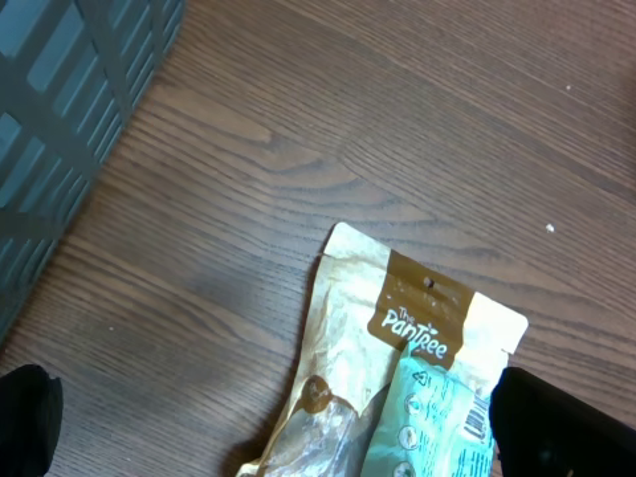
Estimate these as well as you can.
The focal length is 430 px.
From the hand's current position, the brown snack bag at (387,304) is to the right.
Projected onto the approach axis, the distance from the fingertips to the brown snack bag at (387,304) comes to 16 cm.
